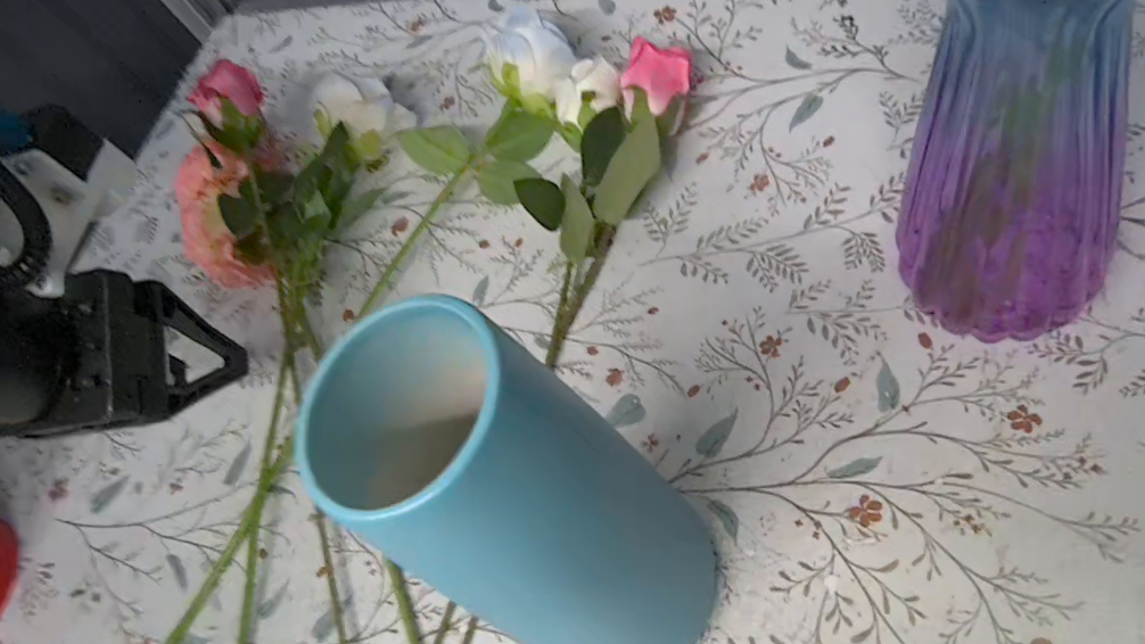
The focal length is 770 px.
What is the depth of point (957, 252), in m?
0.366
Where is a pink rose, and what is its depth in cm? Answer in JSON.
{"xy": [212, 171], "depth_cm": 57.7}
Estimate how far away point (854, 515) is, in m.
0.392
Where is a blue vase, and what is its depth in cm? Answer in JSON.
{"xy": [470, 469], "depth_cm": 21.3}
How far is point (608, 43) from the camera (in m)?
0.598
